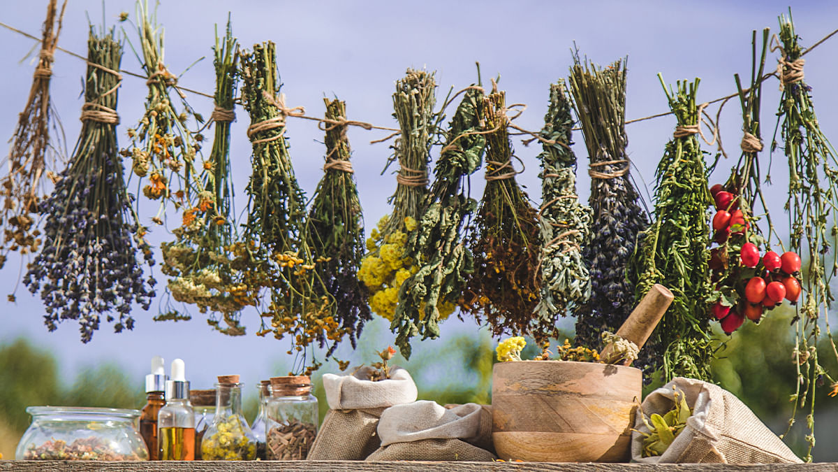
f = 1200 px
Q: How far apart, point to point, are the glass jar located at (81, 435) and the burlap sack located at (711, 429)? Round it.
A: 2 feet
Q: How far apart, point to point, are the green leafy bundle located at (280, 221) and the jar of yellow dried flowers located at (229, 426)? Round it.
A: 1 foot
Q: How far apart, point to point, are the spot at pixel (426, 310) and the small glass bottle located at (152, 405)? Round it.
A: 1 foot
